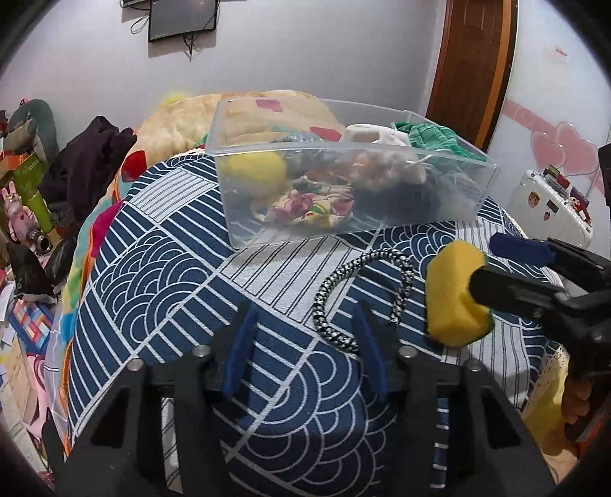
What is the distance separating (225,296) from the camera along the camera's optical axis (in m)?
0.131

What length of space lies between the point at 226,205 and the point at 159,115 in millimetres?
732

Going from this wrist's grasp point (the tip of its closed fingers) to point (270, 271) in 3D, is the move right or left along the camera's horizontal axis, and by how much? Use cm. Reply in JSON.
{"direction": "left", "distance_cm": 2.2}

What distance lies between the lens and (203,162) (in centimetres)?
24.5

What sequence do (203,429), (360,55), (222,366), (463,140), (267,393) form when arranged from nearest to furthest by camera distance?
(203,429)
(222,366)
(267,393)
(463,140)
(360,55)

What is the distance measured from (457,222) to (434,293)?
0.128m

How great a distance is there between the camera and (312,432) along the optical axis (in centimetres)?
8.0

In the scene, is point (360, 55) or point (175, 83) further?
point (360, 55)

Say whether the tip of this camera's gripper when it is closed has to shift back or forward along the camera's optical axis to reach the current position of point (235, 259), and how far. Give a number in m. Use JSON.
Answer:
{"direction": "forward", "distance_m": 0.019}

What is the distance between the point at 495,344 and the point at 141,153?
714 millimetres

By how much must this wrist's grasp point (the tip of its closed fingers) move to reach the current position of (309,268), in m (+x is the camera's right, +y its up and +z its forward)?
(0.002, 0.022, 0.020)

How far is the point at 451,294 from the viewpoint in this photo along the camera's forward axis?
0.107 m

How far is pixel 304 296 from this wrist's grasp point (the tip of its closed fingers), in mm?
8

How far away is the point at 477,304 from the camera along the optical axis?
0.096m

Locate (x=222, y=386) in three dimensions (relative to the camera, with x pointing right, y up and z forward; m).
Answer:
(-0.027, -0.045, 0.063)

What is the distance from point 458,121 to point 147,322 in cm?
230.0

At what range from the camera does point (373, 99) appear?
1.624 meters

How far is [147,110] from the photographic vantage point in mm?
1003

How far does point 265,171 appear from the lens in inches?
4.63

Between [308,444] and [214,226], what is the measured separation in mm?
155

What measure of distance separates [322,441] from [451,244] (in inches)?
5.17

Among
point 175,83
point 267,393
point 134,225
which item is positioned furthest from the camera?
point 175,83

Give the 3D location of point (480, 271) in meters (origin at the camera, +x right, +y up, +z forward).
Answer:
(0.082, -0.011, 0.087)

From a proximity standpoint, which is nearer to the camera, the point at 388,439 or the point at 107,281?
the point at 388,439

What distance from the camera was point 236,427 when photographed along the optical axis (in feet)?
0.257

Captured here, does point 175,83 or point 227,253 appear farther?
point 175,83

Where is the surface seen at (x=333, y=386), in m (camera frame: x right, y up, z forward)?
(0.013, -0.067, 0.099)
